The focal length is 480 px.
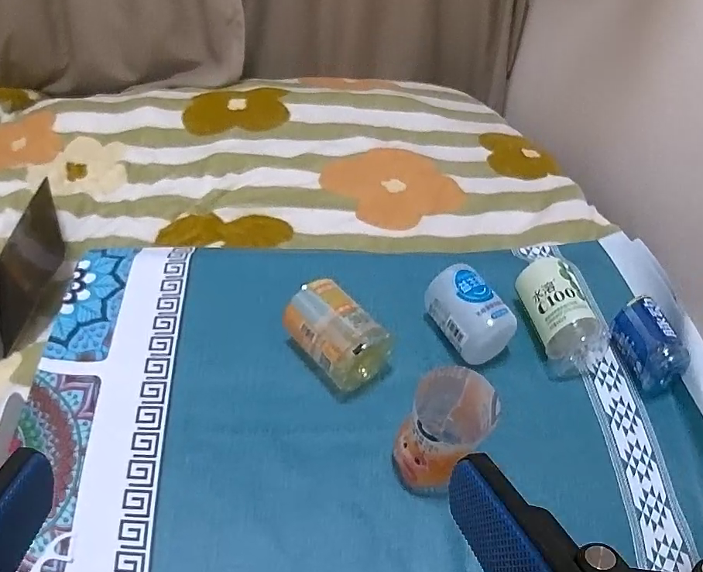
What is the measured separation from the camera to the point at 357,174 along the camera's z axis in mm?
977

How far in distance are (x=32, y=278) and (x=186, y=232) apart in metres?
0.285

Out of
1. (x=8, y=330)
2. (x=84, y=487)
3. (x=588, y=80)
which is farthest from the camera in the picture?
(x=588, y=80)

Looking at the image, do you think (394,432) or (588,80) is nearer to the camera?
(394,432)

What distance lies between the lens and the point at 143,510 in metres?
0.294

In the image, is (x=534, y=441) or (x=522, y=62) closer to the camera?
(x=534, y=441)

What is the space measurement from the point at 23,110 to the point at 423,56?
1296 mm

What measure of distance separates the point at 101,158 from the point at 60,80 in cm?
63.7

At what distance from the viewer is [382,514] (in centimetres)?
32.3

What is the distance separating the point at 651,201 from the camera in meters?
0.970

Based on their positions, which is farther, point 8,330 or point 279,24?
point 279,24

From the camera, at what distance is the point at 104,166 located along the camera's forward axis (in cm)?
93.9

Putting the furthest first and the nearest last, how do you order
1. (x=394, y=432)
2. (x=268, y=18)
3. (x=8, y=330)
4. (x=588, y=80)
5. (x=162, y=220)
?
(x=268, y=18)
(x=588, y=80)
(x=162, y=220)
(x=8, y=330)
(x=394, y=432)

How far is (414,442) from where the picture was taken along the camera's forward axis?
308mm

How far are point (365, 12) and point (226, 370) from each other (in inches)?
52.74

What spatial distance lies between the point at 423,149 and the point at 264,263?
0.710 metres

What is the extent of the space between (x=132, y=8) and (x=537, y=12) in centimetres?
121.1

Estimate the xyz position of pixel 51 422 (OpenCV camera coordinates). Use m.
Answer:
(-0.244, 0.112, 0.326)

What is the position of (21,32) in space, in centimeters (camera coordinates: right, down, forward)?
(-95.6, -82.0, 105.6)

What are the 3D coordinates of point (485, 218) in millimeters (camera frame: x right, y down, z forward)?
(268, -134, 914)

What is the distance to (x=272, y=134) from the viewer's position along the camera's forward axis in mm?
1047

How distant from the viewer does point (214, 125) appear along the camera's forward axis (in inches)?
41.54

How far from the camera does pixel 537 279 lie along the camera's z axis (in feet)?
1.493
